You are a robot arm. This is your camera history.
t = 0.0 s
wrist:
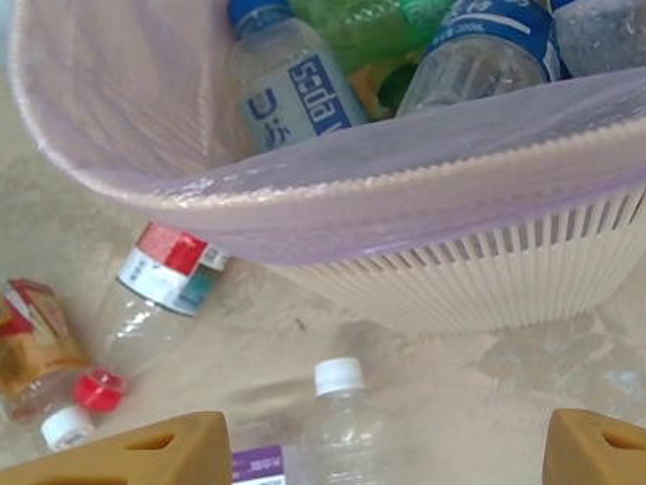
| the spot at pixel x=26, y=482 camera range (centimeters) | 7 |
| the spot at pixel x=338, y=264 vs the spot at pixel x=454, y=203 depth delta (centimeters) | 7 |
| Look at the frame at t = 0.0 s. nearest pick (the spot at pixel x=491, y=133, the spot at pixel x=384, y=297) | spot at pixel x=491, y=133 |
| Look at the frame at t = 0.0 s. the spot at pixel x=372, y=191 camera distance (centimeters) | 15 |
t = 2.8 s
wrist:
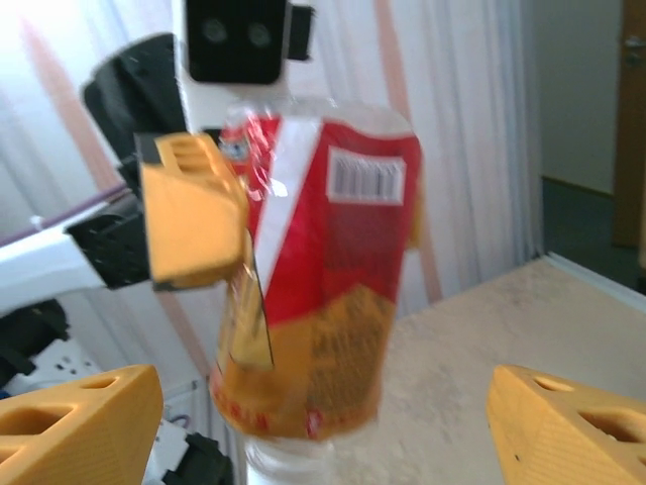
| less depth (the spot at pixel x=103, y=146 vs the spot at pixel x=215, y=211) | spot at pixel x=215, y=211 |
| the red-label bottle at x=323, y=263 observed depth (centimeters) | 10 |
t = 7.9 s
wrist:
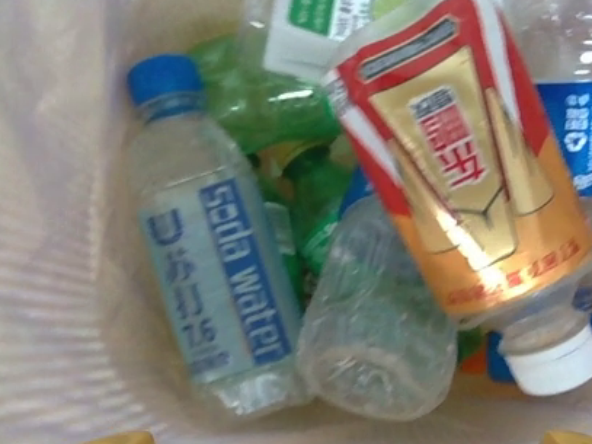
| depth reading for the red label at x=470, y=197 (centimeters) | 17 |
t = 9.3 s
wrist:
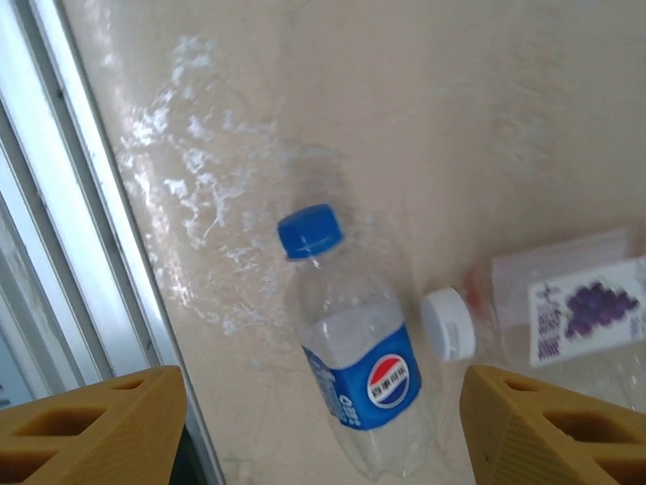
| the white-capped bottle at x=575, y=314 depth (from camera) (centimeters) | 22 |
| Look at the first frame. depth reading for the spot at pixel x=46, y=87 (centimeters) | 20 |
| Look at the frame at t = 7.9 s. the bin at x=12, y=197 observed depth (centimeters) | 19 |
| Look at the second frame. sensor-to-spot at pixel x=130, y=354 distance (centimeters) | 76 |
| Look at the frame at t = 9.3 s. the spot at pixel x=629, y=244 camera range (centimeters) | 26 |
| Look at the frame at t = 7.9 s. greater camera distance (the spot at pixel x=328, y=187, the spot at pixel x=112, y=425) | spot at pixel x=328, y=187 |
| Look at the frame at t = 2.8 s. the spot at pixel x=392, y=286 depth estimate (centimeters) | 11 |
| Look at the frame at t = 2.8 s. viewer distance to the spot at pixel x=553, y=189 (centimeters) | 285 |
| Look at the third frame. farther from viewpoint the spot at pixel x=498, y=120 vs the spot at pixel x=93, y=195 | spot at pixel x=93, y=195 |
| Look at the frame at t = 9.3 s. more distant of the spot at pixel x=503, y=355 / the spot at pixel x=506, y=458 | spot at pixel x=503, y=355 |
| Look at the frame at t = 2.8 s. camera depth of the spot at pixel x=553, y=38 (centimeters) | 236 |
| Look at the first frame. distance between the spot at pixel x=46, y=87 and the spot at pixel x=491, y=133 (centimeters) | 14 |
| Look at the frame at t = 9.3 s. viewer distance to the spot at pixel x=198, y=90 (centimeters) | 20 |
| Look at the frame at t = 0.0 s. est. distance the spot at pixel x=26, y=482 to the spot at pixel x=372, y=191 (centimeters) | 9 |
